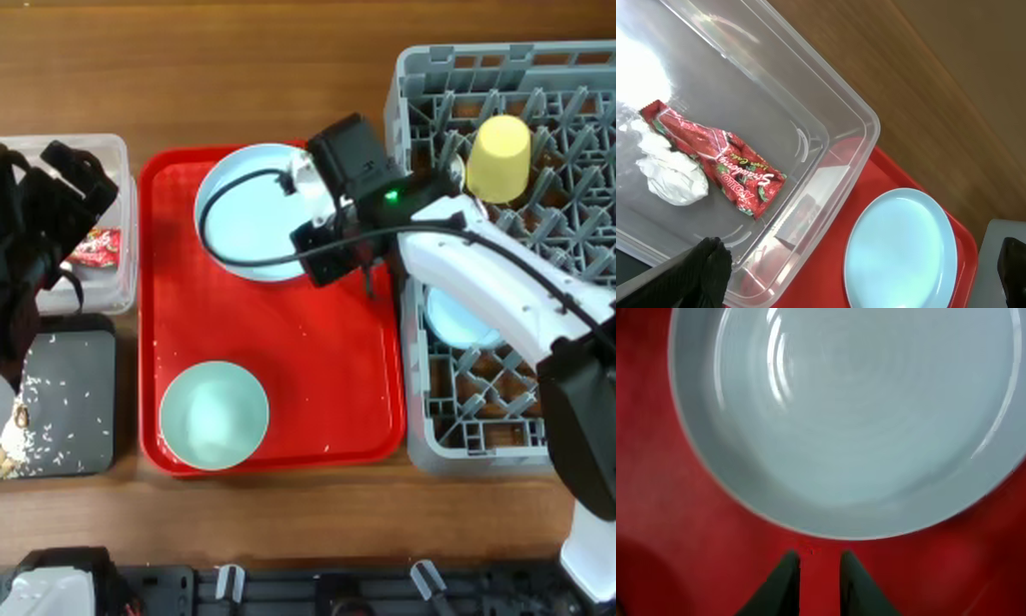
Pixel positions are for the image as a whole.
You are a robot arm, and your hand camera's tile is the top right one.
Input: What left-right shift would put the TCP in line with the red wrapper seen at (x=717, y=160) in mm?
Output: left 137 millimeters
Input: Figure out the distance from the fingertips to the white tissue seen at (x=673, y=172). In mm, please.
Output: about 201 millimeters
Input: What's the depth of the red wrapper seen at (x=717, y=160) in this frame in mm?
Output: about 261 millimeters
